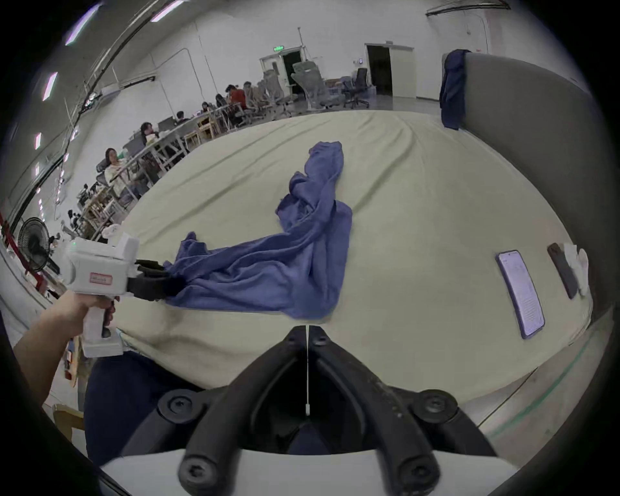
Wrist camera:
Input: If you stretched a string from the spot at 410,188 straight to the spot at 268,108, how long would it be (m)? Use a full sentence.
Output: The straight-line distance between the spot at 410,188 and the spot at 268,108 is 5.51 m.
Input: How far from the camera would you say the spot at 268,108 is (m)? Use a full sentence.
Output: The camera sees the spot at 268,108 at a depth of 4.09 m.
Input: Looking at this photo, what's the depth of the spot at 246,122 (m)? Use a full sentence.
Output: The camera sees the spot at 246,122 at a depth of 3.89 m.
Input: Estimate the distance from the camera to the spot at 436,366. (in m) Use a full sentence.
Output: Looking through the camera, the spot at 436,366 is about 0.16 m away.
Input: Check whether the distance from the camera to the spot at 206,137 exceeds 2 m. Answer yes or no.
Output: Yes.
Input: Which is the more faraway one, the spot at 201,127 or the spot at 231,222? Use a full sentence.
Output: Of the spot at 201,127 and the spot at 231,222, the one with the larger depth is the spot at 201,127.
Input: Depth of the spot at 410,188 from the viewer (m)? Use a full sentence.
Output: The distance between the camera and the spot at 410,188 comes out to 0.37 m.
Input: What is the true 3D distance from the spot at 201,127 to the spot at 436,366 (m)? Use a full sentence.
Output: The estimated distance from the spot at 436,366 to the spot at 201,127 is 5.88 m.
